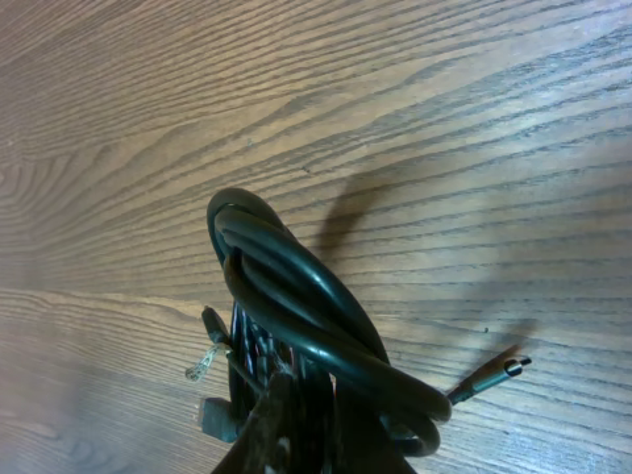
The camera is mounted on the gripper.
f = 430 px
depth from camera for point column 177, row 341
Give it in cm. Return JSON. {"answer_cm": 32.5}
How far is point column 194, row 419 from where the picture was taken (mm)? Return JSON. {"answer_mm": 331}
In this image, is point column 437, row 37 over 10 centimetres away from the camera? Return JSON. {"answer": true}
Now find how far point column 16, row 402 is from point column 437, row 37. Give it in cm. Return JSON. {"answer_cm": 60.5}
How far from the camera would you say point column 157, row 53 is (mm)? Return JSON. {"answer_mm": 280}
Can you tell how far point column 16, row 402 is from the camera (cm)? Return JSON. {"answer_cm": 52.0}
